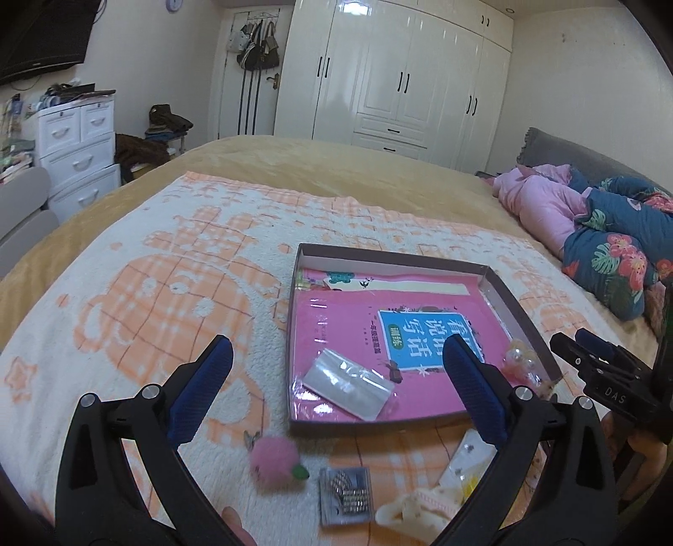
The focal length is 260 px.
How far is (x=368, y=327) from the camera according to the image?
0.889 feet

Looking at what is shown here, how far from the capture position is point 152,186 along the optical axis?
0.508 m

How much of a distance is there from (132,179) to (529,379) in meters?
1.767

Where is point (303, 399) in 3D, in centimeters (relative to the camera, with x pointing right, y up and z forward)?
(-2.7, -10.8, 19.1)

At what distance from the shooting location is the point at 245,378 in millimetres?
198

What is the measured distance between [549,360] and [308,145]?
51.96 inches

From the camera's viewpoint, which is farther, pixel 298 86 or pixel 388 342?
pixel 298 86

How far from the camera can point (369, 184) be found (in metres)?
0.758

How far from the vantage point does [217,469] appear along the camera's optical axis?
0.124 m

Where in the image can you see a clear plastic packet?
[348,384]

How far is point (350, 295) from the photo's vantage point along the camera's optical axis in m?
0.313

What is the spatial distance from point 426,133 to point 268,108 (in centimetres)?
179.1

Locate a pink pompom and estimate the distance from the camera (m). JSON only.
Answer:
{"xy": [274, 462], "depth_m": 0.118}

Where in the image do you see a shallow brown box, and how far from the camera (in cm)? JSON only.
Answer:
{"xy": [524, 319], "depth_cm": 27.7}

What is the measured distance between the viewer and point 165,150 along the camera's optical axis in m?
1.272

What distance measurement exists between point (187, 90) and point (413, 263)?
9.428 ft

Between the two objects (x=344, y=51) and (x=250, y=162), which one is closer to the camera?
(x=250, y=162)

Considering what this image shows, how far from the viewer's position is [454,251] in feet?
1.481

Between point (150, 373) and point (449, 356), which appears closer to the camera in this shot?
point (449, 356)

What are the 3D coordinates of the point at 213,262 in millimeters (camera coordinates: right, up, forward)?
(-161, 7, 314)
